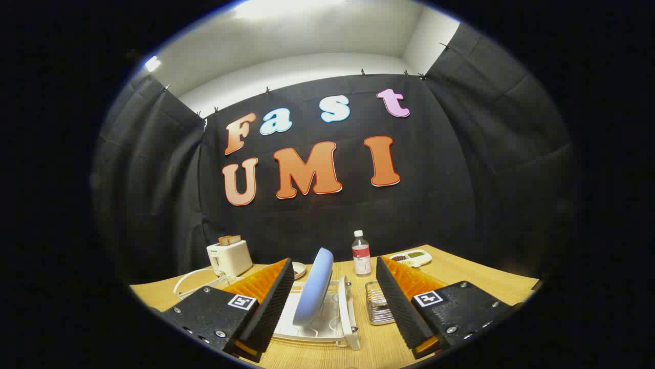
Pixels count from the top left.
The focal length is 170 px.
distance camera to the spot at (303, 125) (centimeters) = 91
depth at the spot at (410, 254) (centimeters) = 56
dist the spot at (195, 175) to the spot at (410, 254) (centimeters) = 134
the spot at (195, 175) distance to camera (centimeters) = 86
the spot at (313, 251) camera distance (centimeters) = 79
